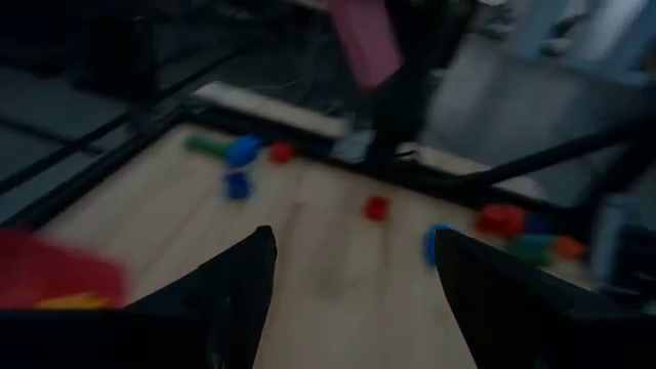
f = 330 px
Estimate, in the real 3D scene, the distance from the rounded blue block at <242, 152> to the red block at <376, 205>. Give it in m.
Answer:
0.225 m
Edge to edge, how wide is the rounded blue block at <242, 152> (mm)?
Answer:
42 mm
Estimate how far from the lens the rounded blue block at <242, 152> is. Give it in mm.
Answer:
521 mm
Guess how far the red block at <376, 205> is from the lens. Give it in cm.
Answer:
50.3 cm
